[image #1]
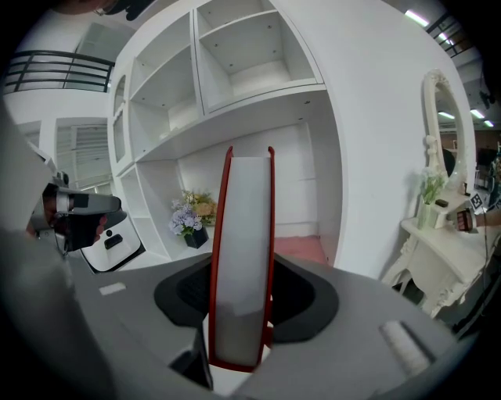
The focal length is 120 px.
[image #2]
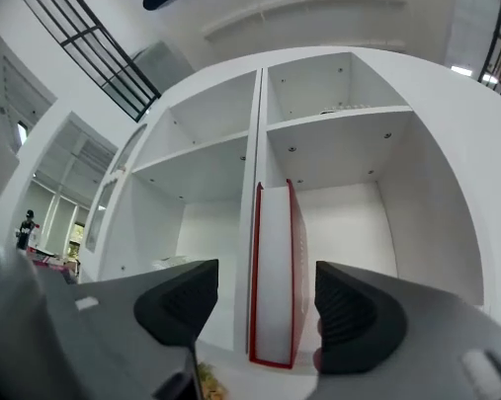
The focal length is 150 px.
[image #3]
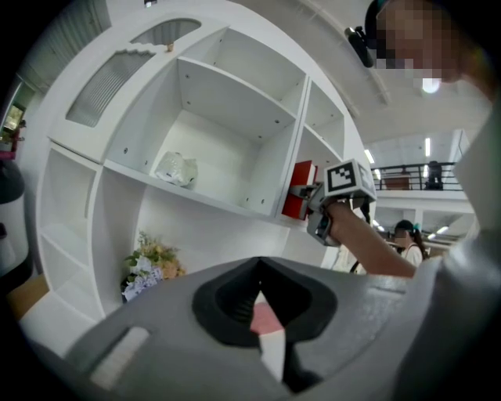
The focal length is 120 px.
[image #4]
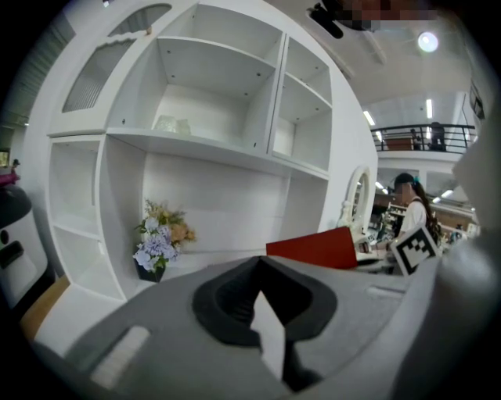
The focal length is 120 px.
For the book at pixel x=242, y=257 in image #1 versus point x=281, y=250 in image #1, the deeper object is point x=281, y=250 in image #1.
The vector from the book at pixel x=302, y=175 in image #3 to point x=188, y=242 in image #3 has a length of 0.47m.
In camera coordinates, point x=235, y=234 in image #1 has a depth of 0.07m.
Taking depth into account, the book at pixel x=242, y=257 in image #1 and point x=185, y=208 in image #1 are 0.49m apart.
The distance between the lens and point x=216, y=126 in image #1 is 0.31m.
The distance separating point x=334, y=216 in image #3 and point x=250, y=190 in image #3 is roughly 0.31m.
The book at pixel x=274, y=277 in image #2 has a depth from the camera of 0.11m.
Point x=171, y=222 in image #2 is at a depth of 0.51m.
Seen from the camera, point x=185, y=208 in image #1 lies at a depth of 0.47m.
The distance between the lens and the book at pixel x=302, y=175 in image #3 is 0.31m.
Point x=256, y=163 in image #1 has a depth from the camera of 0.09m.
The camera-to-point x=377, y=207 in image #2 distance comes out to 0.31m.
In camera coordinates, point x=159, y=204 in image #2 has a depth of 0.47m.
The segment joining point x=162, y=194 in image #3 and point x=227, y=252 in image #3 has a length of 0.35m.
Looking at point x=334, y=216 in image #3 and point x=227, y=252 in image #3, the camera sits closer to point x=334, y=216 in image #3.
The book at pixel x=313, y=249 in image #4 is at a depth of 0.24m.
